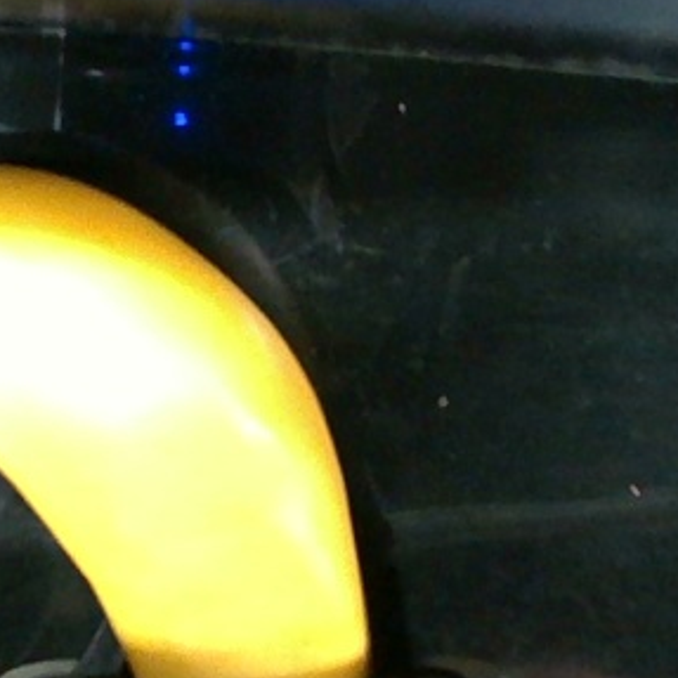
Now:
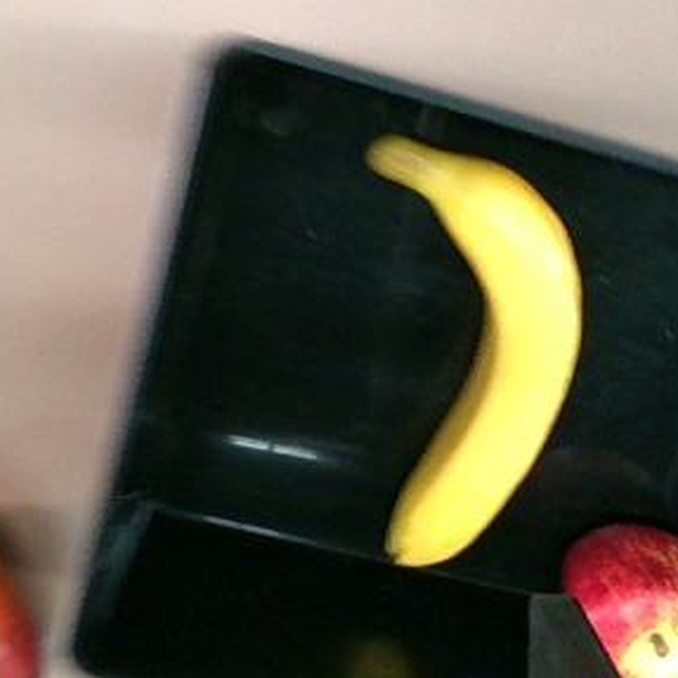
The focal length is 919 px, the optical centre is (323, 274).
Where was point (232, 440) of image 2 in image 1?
out of view
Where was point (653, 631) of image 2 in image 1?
out of view
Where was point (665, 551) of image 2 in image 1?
out of view
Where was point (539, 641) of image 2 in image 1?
on the gripper
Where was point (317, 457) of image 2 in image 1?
out of view
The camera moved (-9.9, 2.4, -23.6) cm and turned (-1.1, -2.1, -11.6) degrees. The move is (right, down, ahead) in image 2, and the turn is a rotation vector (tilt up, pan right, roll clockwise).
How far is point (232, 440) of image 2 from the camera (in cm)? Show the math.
Match in image 1: out of view, so can't triangulate
Estimated depth ≈ 41.9 cm
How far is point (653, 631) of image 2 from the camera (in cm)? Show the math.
Match in image 1: out of view, so can't triangulate
Estimated depth ≈ 38.4 cm
